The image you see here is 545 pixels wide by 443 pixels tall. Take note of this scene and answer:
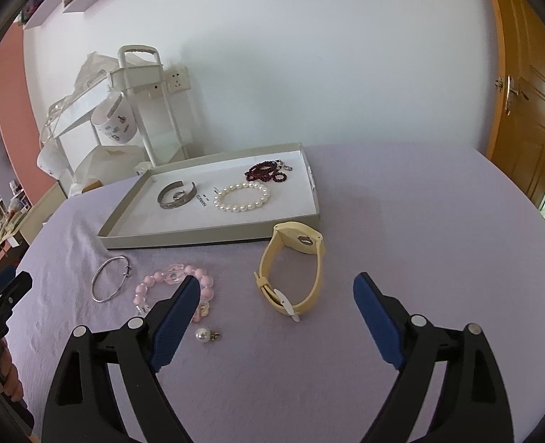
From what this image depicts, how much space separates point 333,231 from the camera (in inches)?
8.87

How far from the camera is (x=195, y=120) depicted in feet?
2.26

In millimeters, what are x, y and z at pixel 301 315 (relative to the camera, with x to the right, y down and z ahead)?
(23, 75, 164)

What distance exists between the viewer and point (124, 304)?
0.18 metres

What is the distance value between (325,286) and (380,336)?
108 mm

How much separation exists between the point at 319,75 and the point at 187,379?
0.77m

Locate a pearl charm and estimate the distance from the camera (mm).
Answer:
(203,336), 152 mm

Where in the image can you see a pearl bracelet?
[242, 197]

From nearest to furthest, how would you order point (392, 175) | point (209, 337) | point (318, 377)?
point (318, 377)
point (209, 337)
point (392, 175)

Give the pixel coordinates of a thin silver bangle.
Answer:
(110, 279)

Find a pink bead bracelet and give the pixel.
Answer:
(163, 282)

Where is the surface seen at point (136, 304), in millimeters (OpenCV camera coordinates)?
(-136, 84, 179)

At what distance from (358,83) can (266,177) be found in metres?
0.56

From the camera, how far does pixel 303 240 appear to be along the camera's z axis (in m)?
0.19

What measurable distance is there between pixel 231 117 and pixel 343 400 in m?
0.77

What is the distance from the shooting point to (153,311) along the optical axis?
75 millimetres

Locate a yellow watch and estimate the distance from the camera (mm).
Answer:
[296, 267], 199 mm

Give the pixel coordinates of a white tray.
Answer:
(221,232)

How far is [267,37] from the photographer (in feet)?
1.64

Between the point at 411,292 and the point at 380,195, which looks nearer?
the point at 411,292

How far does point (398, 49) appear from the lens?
47.6 cm

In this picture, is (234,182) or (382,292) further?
(234,182)

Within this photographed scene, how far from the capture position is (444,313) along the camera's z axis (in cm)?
13.3
